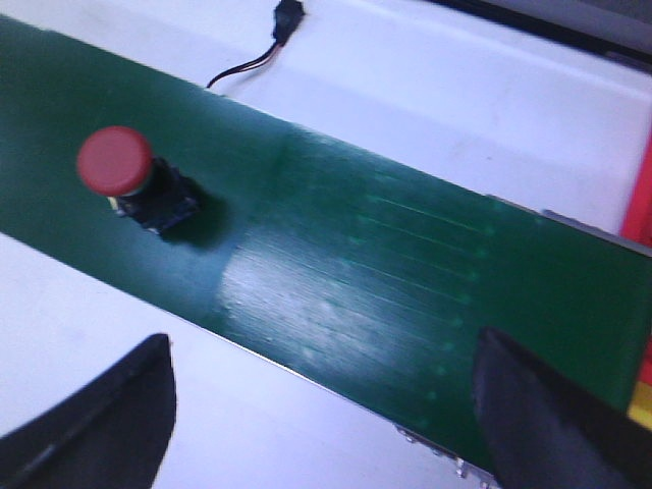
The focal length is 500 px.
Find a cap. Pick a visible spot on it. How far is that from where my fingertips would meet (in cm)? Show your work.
Where the fingertips would meet: at (335, 370), depth: about 11.7 cm
Cap: at (114, 157), depth: about 26.4 cm
Forward = object depth - fingertip depth = 26.4 - 11.7 = 14.7 cm
Right of the fingertips: about -11.2 cm
Down from the fingertips: about -7.1 cm
Distance = sqrt(forward^2 + right^2 + down^2) = sqrt(14.7^2 + (-11.2)^2 + (-7.1)^2) = 19.8 cm
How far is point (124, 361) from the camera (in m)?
0.100
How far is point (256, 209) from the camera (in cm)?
32.0
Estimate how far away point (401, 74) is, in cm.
42.0
